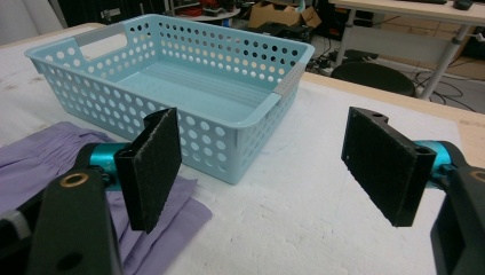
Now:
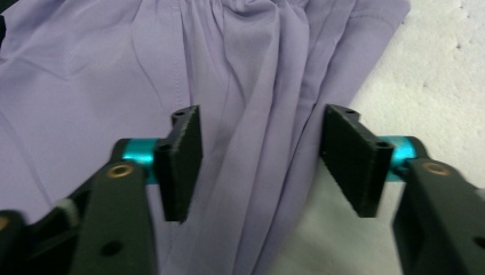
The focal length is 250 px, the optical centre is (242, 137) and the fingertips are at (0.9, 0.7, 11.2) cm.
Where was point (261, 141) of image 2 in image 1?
out of view
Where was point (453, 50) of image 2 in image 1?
[228, 242]
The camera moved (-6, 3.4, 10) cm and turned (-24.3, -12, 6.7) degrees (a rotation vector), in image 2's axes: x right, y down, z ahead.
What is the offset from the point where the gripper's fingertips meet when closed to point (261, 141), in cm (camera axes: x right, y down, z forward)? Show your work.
Same point in image 1: out of view, so can't triangulate
Depth ≈ 9.1 cm
Right of the camera = (x - centre x) × depth / focal length = (261 - 242) × 9.1 / 250 = 0.7 cm
Down from the camera = (y - centre y) × depth / focal length = (141 - 137) × 9.1 / 250 = 0.1 cm
From the fingertips = (right, down, depth) - fingertips = (0.7, 0.1, 9.1) - (0.9, 0.7, 11.2) = (-0.2, -0.6, -2.1) cm
Is that point where the fingertips would close? maybe
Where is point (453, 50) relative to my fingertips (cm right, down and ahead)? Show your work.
Same point in image 1: (228, 242)
Lens distortion: small
Without the rotation = (228, 242) rotated by (24.3, 12, -6.7) degrees = (286, 129)
Parallax in x = 286 - 453 = -167 px
Pixels from centre = 286 - 242 = 44 px
Depth = (focal length × move right - pixels from centre × move ahead) / parallax = (250 × (-6) - 44 × 10) / (-167) = (-1500 - 440) / (-167) = -1940 / (-167) = 11.6 cm
Right of the camera = (x - centre x) × depth / focal length = (453 - 242) × 11.6 / 250 = 9.8 cm
Down from the camera = (y - centre y) × depth / focal length = (50 - 137) × 11.6 / 250 = -4.0 cm
From the fingertips = (right, down, depth) - fingertips = (9.8, -4.0, 11.6) - (0.9, 0.7, 11.2) = (8.9, -4.7, 0.4) cm
Is that point where the fingertips would close? no
